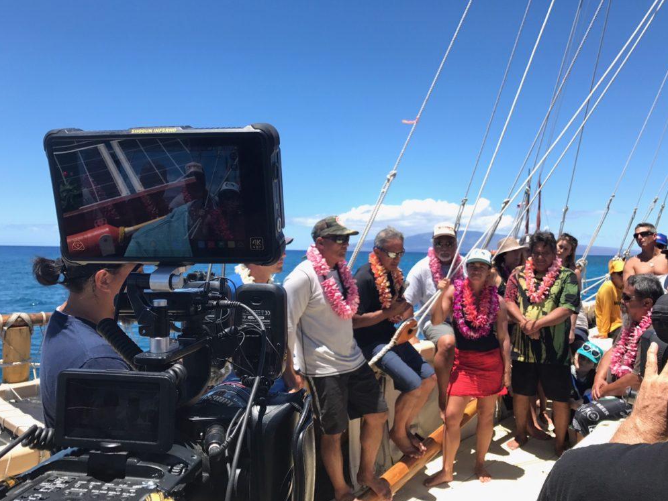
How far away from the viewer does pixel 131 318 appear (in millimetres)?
1513

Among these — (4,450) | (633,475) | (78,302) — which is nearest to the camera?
(633,475)

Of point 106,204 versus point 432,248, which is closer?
point 106,204

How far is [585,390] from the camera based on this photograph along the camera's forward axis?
4040 mm

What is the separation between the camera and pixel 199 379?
4.40 ft

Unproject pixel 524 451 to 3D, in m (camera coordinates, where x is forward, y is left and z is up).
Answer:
(3.90, -1.46, -1.54)

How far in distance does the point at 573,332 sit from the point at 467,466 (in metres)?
1.56

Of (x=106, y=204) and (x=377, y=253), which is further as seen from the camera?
(x=377, y=253)

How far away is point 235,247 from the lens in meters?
1.29

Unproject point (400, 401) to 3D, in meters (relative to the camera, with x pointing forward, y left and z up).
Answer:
(3.37, -0.44, -1.00)

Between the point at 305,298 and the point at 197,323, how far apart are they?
1.53 metres

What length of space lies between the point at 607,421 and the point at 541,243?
62.6 inches

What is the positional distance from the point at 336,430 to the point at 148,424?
1868 mm

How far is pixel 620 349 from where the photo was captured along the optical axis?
319 centimetres

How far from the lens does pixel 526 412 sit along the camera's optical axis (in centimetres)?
403

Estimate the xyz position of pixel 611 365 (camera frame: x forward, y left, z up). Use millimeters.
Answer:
(3242, -1769, -731)

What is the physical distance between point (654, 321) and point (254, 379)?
51.3 inches

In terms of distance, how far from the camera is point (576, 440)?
12.8ft

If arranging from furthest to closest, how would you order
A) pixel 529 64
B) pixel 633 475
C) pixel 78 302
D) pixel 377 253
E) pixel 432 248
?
pixel 529 64 > pixel 432 248 > pixel 377 253 > pixel 78 302 > pixel 633 475

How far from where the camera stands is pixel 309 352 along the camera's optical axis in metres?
2.88

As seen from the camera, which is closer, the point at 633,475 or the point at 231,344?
the point at 633,475

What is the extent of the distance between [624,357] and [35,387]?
13.9ft

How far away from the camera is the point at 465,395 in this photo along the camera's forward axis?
3.42m
